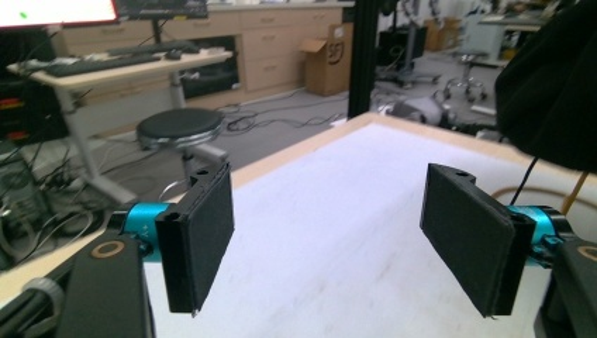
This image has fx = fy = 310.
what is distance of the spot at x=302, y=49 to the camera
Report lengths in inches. Its depth is about 118.6 inches.
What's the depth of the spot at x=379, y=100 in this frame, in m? 2.969 metres or so.
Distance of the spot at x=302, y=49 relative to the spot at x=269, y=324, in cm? Around 304.5 centimetres.
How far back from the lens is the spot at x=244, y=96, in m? 2.934 metres.
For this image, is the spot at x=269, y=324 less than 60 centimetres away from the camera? yes
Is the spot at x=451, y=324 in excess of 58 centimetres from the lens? no
